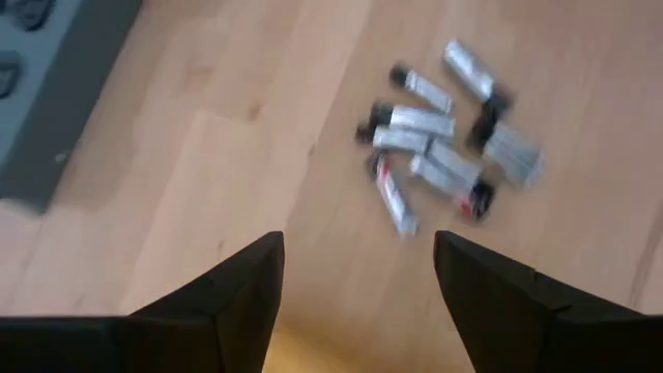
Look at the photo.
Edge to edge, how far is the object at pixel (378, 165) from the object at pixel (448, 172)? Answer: 0.4 inches
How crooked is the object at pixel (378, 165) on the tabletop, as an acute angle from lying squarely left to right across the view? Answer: 67 deg
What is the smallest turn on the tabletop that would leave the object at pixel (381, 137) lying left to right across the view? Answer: 15 deg
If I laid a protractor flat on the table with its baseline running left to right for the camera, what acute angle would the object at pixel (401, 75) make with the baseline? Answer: 41 deg
